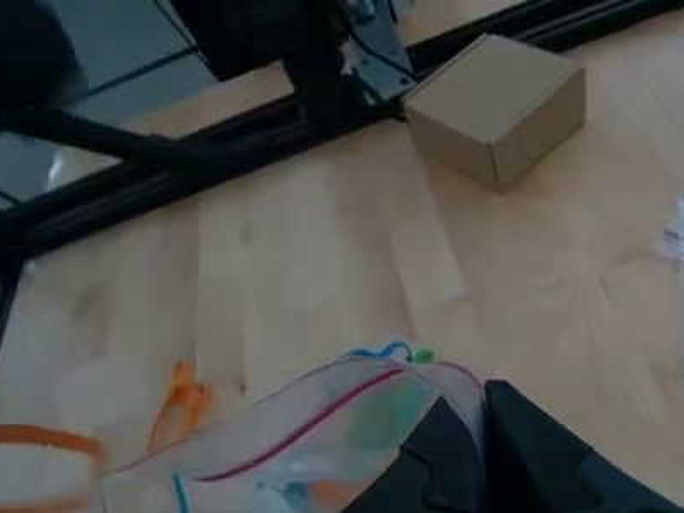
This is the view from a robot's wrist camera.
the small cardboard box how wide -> 122mm
